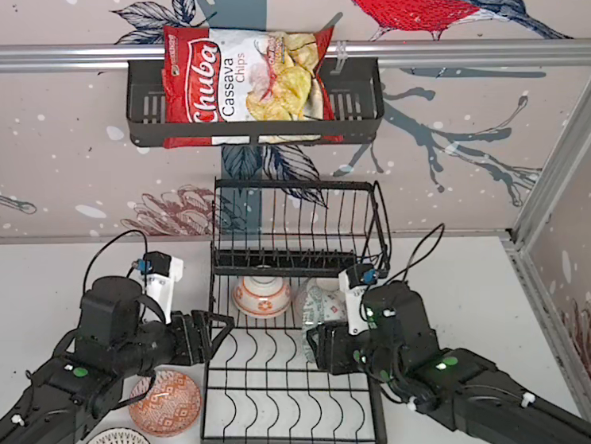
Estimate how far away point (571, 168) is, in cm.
110.6
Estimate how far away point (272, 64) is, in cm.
87.3
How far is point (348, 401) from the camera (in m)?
0.967
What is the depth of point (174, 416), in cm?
96.1
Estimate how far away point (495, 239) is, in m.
1.239
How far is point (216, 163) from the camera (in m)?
1.149
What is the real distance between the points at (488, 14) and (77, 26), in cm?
65.9
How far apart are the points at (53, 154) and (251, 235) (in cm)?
42.3
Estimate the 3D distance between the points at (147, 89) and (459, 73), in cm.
53.9
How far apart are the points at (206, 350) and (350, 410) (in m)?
0.354
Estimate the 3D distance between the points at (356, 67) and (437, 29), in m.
0.150
